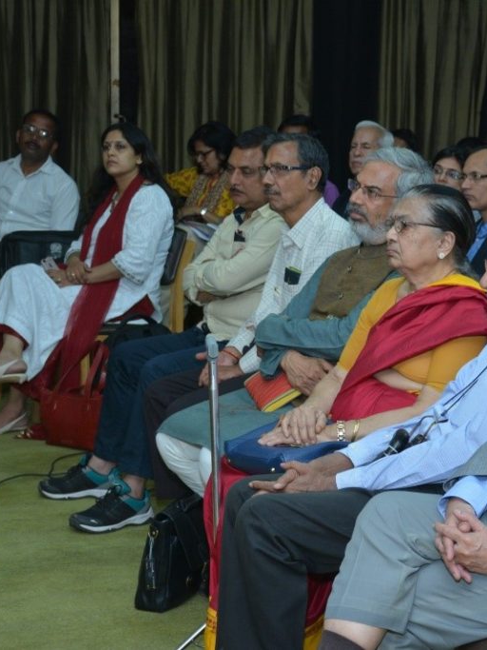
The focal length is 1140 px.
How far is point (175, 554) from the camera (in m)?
3.314
